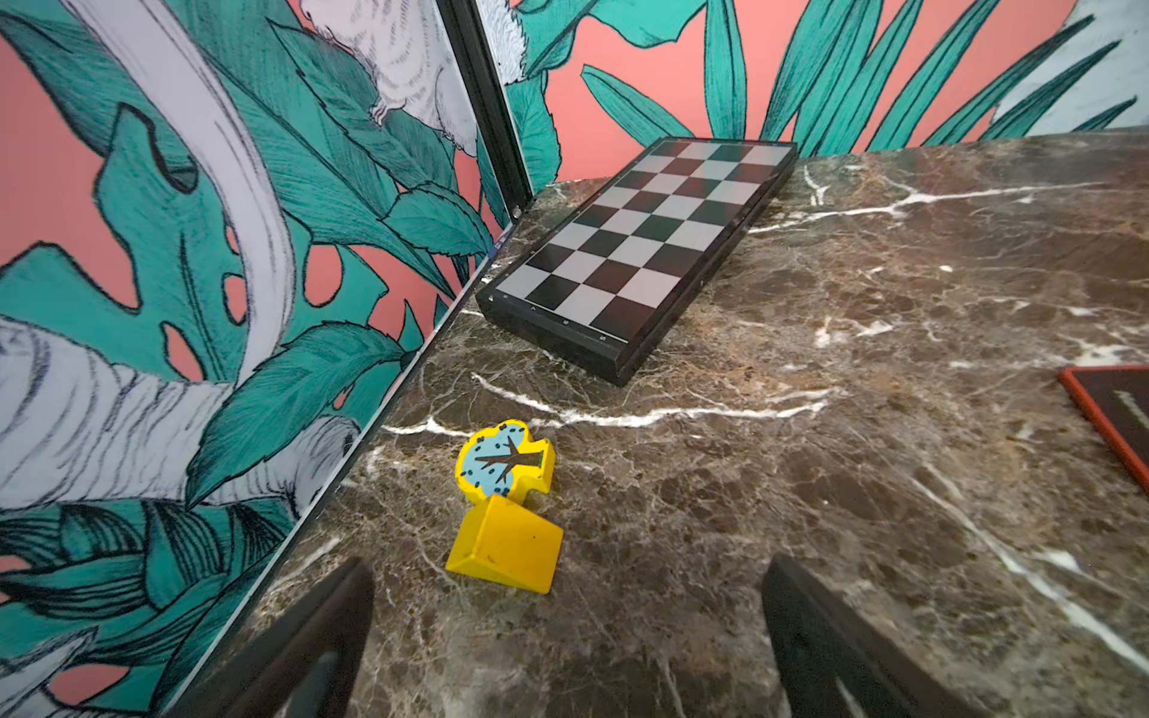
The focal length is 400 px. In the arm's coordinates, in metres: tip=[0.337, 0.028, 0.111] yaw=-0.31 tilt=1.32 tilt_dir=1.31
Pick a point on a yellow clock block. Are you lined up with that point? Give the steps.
Yellow clock block: at (507, 459)
Where the gripper would land if lowered straight down: (621, 681)
Offset right in the picture ≈ -0.051 m
Offset up in the picture ≈ 0.093 m
Picture right, in the arm's axes = (cos(yaw), sin(yaw)) = (cos(-0.31), sin(-0.31)) = (0.952, -0.305)
Picture up, in the arm's axes = (-sin(yaw), cos(yaw)) = (0.305, 0.952)
Move = offset right * picture right + offset up * picture up = -0.051 * (0.952, -0.305) + 0.093 * (0.305, 0.952) = (-0.020, 0.104) m
Target = tip + move = (0.337, 0.028) + (-0.020, 0.104) = (0.317, 0.132) m
Length of the move = sqrt((-0.020)^2 + 0.104^2) = 0.106 m
Lined up (within 0.02 m)? 0.106 >= 0.02, so no
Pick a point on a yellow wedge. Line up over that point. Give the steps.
Yellow wedge: at (507, 549)
Where the gripper would land if lowered straight down: (621, 681)
Offset right in the picture ≈ -0.045 m
Offset up in the picture ≈ 0.044 m
Picture right, in the arm's axes = (cos(yaw), sin(yaw)) = (cos(-0.31), sin(-0.31)) = (0.952, -0.305)
Picture up, in the arm's axes = (-sin(yaw), cos(yaw)) = (0.305, 0.952)
Move = offset right * picture right + offset up * picture up = -0.045 * (0.952, -0.305) + 0.044 * (0.305, 0.952) = (-0.029, 0.056) m
Target = tip + move = (0.337, 0.028) + (-0.029, 0.056) = (0.308, 0.084) m
Length of the move = sqrt((-0.029)^2 + 0.056^2) = 0.063 m
Lined up already (within 0.02 m)? 0.063 >= 0.02, so no
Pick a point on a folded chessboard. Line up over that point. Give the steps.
Folded chessboard: at (641, 248)
Where the gripper would land if lowered straight down: (621, 681)
Offset right in the picture ≈ 0.046 m
Offset up in the picture ≈ 0.239 m
Picture right, in the arm's axes = (cos(yaw), sin(yaw)) = (cos(-0.31), sin(-0.31)) = (0.952, -0.305)
Picture up, in the arm's axes = (-sin(yaw), cos(yaw)) = (0.305, 0.952)
Move = offset right * picture right + offset up * picture up = 0.046 * (0.952, -0.305) + 0.239 * (0.305, 0.952) = (0.117, 0.213) m
Target = tip + move = (0.337, 0.028) + (0.117, 0.213) = (0.454, 0.241) m
Length of the move = sqrt(0.117^2 + 0.213^2) = 0.243 m
Lined up already (within 0.02 m)? 0.243 >= 0.02, so no
